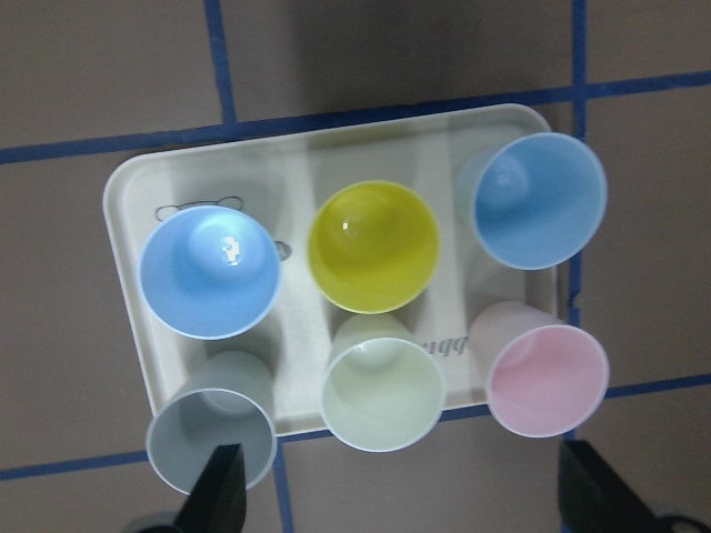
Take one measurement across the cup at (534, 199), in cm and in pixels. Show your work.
Real size ≈ 8.3 cm
Endpoints: (474, 230), (601, 167)
Apparent size = sqrt((601 - 474)^2 + (230 - 167)^2) = 142 px
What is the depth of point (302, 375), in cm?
38.4
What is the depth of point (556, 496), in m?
0.438
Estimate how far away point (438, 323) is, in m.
0.384
